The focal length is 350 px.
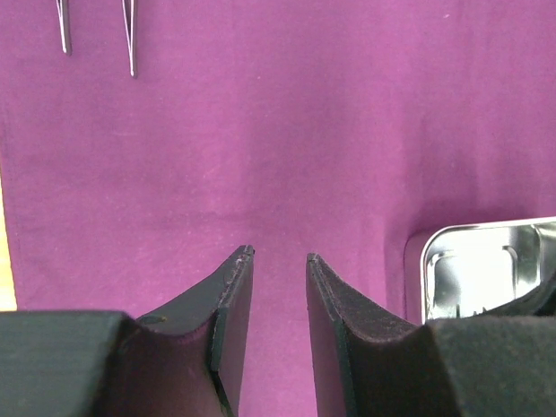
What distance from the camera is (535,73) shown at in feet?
1.09

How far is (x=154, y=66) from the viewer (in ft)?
0.95

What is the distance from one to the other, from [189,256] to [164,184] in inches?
2.57

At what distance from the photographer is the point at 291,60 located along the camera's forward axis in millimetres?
303

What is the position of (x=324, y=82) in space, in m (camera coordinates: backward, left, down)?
(-0.307, -0.040, -0.110)

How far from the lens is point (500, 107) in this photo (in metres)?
0.33

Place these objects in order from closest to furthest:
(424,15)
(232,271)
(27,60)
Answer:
(232,271) → (27,60) → (424,15)

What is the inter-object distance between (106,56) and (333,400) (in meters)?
0.31

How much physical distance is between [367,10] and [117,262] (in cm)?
30.7

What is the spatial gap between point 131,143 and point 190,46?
0.09 meters

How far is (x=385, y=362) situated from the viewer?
1.83 inches

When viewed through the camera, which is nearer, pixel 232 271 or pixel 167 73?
pixel 232 271

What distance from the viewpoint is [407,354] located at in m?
0.04

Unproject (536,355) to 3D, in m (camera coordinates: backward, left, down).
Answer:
(-0.032, -0.024, 0.014)

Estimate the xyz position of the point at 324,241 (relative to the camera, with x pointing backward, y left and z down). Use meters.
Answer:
(-0.317, -0.042, 0.030)

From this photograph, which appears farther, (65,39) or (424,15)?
(424,15)

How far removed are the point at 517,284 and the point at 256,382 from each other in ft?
0.90

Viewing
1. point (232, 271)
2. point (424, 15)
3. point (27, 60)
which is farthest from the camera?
point (424, 15)

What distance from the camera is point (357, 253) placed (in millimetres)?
322

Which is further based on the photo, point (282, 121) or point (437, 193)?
point (437, 193)

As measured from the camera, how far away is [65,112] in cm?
28.2

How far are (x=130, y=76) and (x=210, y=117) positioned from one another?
7.2cm

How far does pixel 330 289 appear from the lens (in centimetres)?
9.9
